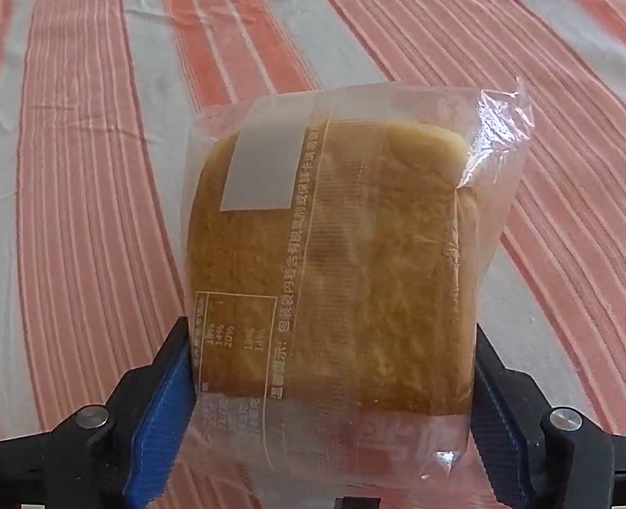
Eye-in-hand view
Q1. how far between point (98, 4) and point (416, 240)
Give it in inches.
A1. 11.5

Q2. distance from camera to point (98, 4) in inches?
A2. 10.2

Q3. Depth of point (519, 461) from the viewer in inches?
A3. 2.8

Q4. Checking: how far is point (499, 286) from my camera right now in inches?
A4. 5.6

Q5. What's the as-the-crow-flies distance from point (467, 464) to point (519, 461) in inches?
A5. 2.5

Q6. In the actual world, point (499, 286) is how far from point (58, 282) in inches?
A6. 7.1

